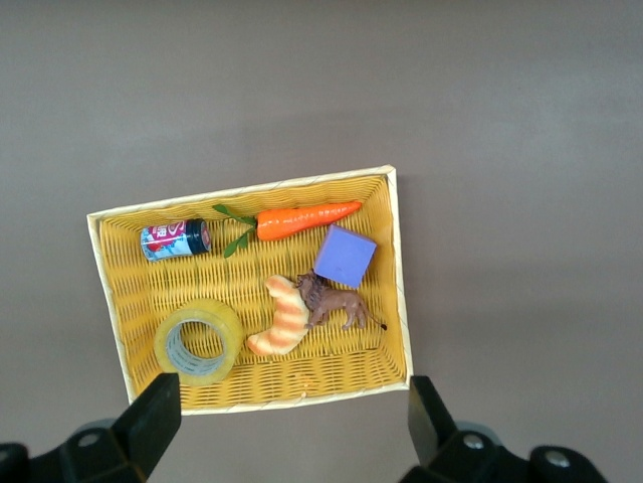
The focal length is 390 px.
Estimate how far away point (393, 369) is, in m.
0.52
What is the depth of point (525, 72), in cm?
51.5
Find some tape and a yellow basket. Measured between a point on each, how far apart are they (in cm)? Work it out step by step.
Tape: pixel (197, 371), depth ≈ 53.6 cm
Yellow basket: pixel (336, 364), depth ≈ 54.4 cm
Offset across the image ≈ 19.2 cm
Depth offset = 54.4 − 53.6 = 0.8 cm
Total distance = √(offset across the image² + depth offset²) = √(19.2² + 0.8²) = 19.2 cm
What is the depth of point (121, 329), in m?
0.51
